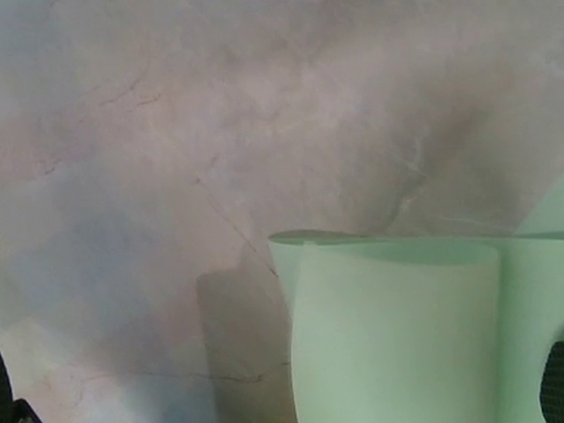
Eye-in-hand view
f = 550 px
the point at <403, 101> depth estimate:
3.7 in
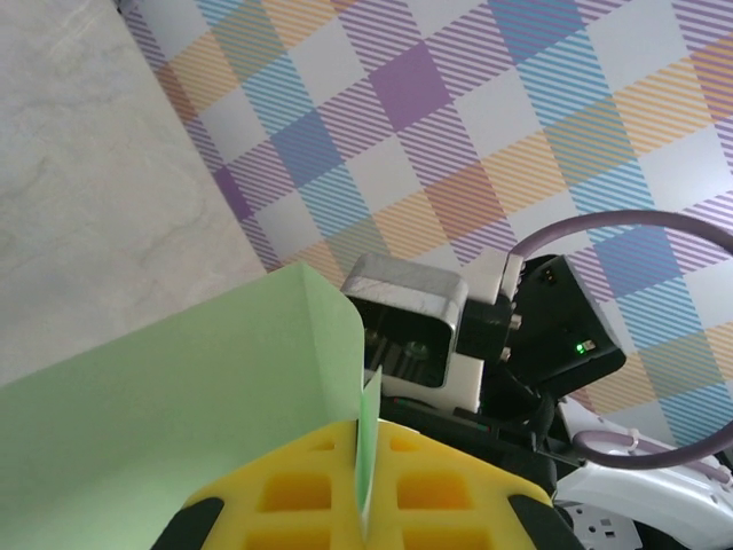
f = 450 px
the point at <110, 120> depth estimate:
20.1 in
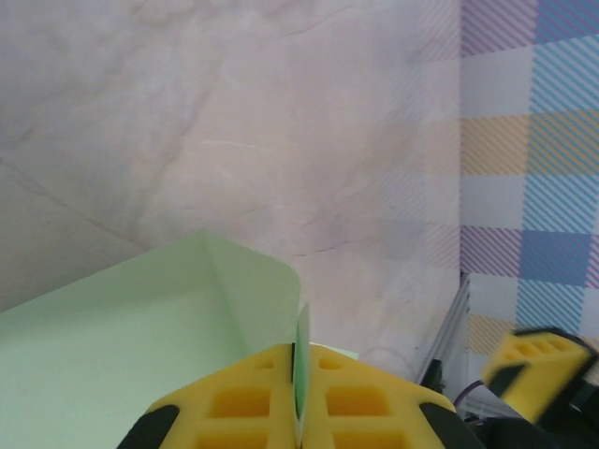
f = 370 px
the point at <300, 388> depth estimate:
2.6 in
